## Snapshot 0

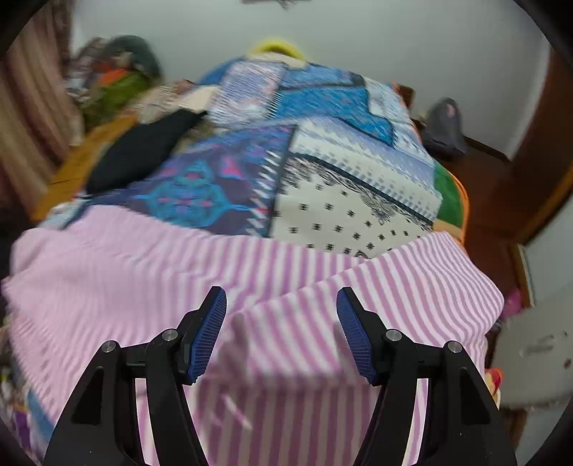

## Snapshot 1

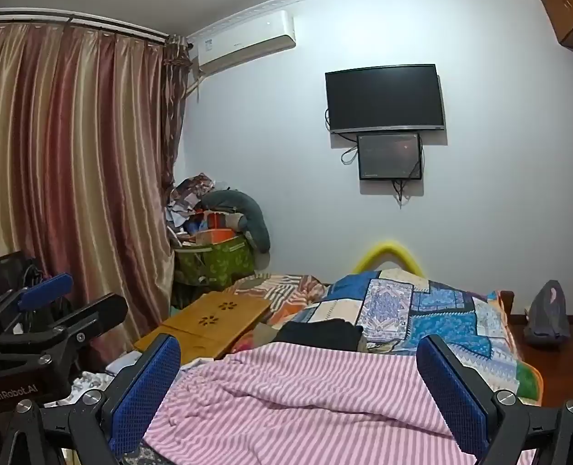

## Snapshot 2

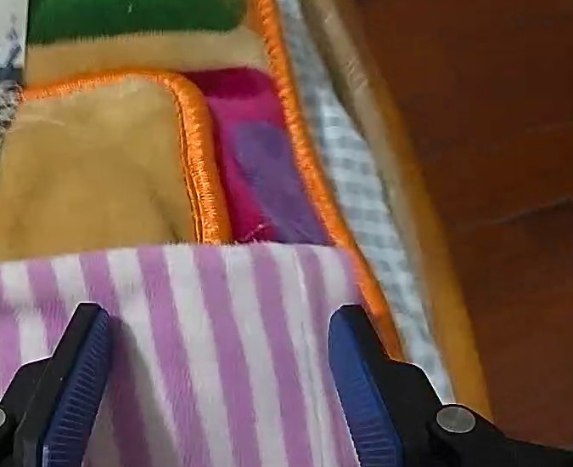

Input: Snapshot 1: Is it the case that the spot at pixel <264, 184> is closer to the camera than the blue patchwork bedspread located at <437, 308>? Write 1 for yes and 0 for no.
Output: 0
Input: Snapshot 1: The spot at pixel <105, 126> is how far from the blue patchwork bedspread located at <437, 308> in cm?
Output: 217.0 centimetres
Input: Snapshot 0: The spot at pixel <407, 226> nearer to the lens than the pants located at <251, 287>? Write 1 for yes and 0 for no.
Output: 0
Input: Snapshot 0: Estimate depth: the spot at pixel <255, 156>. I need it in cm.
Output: 23.3 centimetres
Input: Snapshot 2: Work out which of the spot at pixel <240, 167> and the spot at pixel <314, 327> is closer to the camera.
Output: The spot at pixel <314, 327>
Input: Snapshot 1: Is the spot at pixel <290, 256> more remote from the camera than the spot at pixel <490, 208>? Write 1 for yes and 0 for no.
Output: 1
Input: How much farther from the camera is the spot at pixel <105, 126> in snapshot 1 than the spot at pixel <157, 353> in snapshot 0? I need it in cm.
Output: 151.2 centimetres
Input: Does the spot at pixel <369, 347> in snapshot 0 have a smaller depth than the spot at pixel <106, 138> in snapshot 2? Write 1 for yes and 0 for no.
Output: 1
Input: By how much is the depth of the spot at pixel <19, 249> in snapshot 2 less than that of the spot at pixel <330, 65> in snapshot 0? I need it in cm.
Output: 93.6 centimetres
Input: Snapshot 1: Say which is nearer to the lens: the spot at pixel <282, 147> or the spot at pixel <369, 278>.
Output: The spot at pixel <369, 278>
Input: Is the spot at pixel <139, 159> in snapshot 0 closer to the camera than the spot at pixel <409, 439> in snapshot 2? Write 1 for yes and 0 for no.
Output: 0
